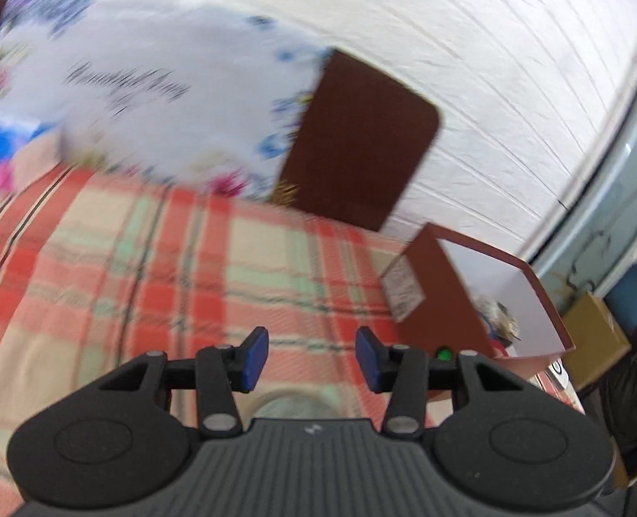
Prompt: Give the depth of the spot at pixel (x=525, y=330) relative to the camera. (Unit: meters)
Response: Its depth is about 0.441 meters.

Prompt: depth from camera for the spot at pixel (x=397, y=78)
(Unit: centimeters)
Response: The spot at pixel (x=397, y=78) sits about 38.3 centimeters away.

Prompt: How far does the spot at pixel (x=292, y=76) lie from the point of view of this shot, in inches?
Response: Approximately 13.3 inches.

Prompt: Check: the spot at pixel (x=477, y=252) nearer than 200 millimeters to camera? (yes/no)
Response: No

